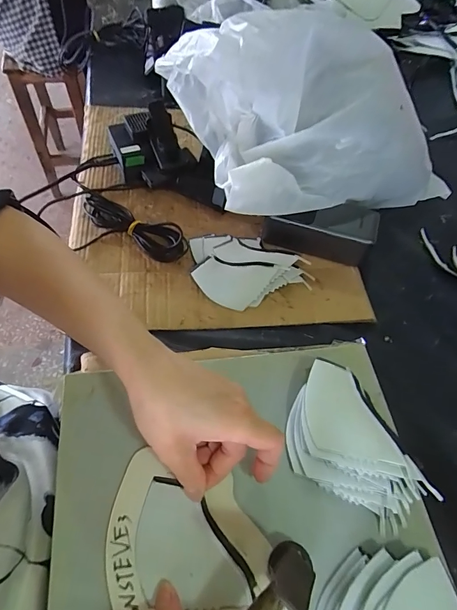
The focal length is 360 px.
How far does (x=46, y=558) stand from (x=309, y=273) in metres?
0.400

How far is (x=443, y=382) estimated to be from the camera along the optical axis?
0.404 m

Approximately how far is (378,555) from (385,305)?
0.265 m

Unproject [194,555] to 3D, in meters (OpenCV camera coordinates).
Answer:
(-0.025, 0.182, 0.258)

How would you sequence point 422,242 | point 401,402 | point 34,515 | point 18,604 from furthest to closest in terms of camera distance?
point 422,242 → point 401,402 → point 34,515 → point 18,604

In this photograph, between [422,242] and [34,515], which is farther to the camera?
[422,242]

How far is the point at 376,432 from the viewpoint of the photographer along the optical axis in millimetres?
306

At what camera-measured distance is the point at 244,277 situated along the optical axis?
43.3cm

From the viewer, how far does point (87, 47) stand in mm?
672

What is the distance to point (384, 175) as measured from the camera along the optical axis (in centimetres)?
45.5

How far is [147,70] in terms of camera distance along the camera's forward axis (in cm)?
63.7

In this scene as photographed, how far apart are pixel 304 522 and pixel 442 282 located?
0.350 metres

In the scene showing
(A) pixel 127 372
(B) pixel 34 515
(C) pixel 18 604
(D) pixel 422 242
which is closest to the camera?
(A) pixel 127 372

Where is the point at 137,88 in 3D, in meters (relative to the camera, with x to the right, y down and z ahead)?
(-0.162, -0.383, 0.637)

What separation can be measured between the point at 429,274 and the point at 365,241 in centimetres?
11.8

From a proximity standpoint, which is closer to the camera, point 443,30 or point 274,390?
point 274,390

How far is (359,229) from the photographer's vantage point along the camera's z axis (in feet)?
1.429

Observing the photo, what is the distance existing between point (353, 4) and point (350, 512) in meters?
1.059

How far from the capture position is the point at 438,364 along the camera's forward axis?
0.416 metres

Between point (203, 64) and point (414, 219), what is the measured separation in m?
0.355

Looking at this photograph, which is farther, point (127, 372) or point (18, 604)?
point (18, 604)

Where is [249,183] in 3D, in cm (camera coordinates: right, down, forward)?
(2.2, -13.1, 39.7)

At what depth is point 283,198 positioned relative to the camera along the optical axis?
0.420m
